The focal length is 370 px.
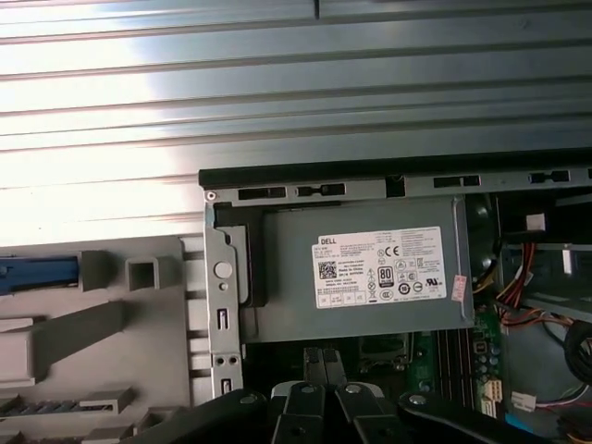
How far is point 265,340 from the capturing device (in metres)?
0.213

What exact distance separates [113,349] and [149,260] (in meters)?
0.110

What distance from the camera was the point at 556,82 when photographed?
0.386 m

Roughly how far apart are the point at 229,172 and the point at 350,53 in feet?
0.832

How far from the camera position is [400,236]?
217 millimetres

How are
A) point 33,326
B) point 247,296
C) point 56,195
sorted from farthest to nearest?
point 56,195 > point 33,326 > point 247,296

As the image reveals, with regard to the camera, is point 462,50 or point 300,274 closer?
point 300,274

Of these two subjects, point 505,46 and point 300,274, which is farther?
point 505,46

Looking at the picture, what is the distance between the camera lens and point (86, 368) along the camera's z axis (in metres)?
0.361

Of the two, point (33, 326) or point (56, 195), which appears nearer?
point (33, 326)

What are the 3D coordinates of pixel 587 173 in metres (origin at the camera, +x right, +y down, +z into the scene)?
(0.170, -0.031, 0.210)

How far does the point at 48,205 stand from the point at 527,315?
48.8 centimetres

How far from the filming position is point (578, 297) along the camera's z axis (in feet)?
1.062

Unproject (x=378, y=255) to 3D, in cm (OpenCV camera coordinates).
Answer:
(4.9, 1.7, 21.6)

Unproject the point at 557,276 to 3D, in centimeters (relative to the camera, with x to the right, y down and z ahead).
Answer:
(26.1, 4.9, 36.2)

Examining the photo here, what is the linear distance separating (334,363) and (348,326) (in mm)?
74

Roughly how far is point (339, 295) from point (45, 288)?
0.790 ft

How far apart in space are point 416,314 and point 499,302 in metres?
0.154

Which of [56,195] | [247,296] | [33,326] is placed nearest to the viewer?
[247,296]

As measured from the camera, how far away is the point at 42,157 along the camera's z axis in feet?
1.240

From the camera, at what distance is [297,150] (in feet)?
1.246

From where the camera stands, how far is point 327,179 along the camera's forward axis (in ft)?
0.679

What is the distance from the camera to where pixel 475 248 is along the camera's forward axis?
1.204 ft
